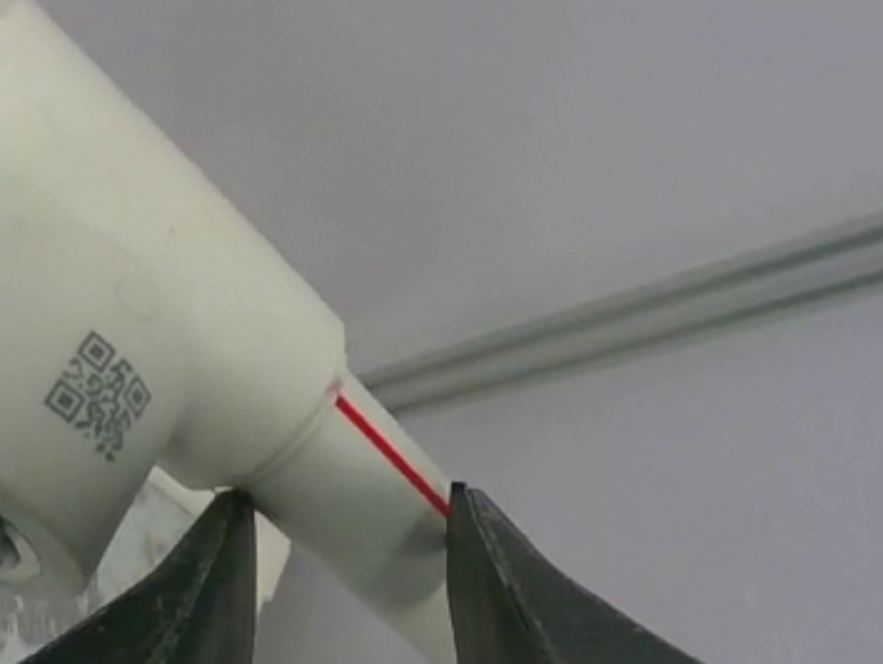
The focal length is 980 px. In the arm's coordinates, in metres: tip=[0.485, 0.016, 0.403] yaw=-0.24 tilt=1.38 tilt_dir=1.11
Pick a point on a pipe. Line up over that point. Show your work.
Pipe: pixel (387, 507)
Spot straight below the gripper: (356, 513)
Error right in the picture ≈ 0.004 m
Error up in the picture ≈ 0.001 m
Picture right, in the arm's axes = (cos(yaw), sin(yaw)) = (cos(-0.24), sin(-0.24)) = (0.971, -0.238)
Picture up, in the arm's axes = (-sin(yaw), cos(yaw)) = (0.238, 0.971)
Move = error right × picture right + error up × picture up = 0.004 × (0.971, -0.238) + 0.001 × (0.238, 0.971) = (0.004, 0.000) m
Goal = tip + move = (0.485, 0.016) + (0.004, 0.000) = (0.489, 0.016) m
Length of the move = √(0.004² + 0.000²) = 0.004 m
Lined up already (within 0.02 m)? 0.004 < 0.02, so yes
